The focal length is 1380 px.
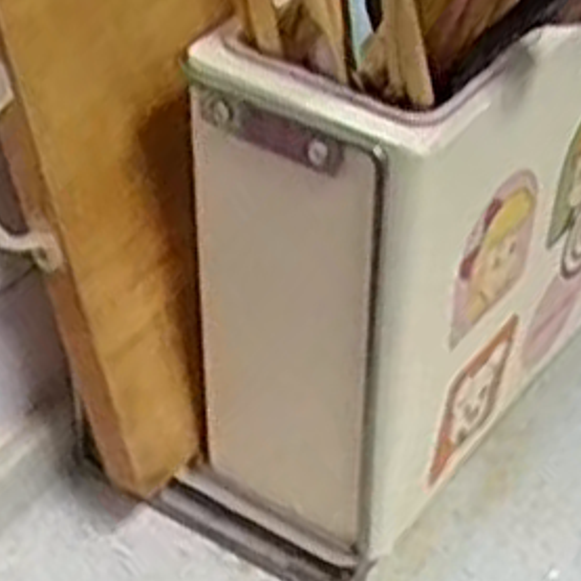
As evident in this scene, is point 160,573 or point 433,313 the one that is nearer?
point 433,313

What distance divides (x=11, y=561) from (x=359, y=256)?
0.23m

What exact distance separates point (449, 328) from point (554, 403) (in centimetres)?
19.0

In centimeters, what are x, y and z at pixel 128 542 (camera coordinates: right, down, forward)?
(-7.1, 11.1, 60.8)

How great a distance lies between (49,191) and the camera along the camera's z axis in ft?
1.59

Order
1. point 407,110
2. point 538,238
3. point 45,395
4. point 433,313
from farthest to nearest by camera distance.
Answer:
point 45,395, point 538,238, point 433,313, point 407,110

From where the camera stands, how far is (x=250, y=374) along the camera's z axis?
53.0 cm

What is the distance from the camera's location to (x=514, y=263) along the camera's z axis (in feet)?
1.74

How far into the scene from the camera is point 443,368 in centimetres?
51.5

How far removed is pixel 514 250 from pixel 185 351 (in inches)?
5.42

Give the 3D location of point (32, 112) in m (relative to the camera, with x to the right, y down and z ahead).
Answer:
(-0.085, -0.059, 0.472)

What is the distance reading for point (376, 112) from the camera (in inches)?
17.09

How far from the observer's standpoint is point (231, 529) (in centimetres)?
60.5

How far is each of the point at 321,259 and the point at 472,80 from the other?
0.08 metres

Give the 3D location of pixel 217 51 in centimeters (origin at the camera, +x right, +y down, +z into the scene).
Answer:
(-2.3, -7.7, 45.7)

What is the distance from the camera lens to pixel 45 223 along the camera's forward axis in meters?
0.49

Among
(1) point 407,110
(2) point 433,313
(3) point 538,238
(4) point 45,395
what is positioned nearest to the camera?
(1) point 407,110

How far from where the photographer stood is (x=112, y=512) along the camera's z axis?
24.37 inches

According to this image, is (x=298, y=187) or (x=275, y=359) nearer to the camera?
(x=298, y=187)

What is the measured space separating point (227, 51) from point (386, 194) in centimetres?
7.2

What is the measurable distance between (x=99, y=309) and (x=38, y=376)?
3.81 inches

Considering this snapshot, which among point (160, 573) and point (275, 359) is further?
point (160, 573)

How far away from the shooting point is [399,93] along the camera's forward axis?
0.44 m
